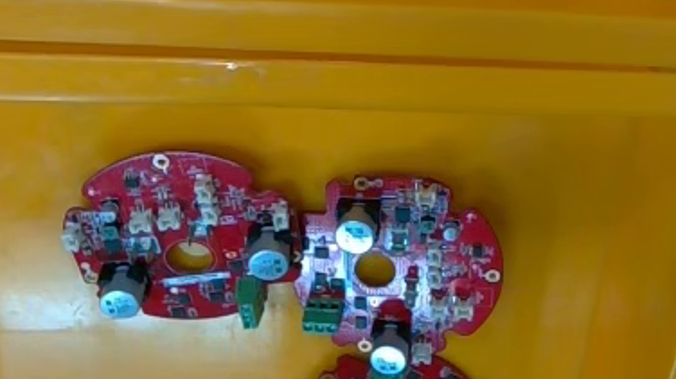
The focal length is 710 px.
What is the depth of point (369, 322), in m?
0.313
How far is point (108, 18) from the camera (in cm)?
19.4
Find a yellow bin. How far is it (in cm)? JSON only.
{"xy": [624, 237], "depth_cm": 30.1}
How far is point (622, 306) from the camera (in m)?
0.303
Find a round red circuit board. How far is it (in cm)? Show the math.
Location: (444, 270)
Endpoints: (304, 241), (499, 290)
Apparent size = sqrt((499 - 304)**2 + (290 - 241)**2) = 201 px
Physical size ~ 8.5 cm
Distance from the camera = focal length * physical size / apparent size = 710 * 8.5 / 201 = 30.0 cm
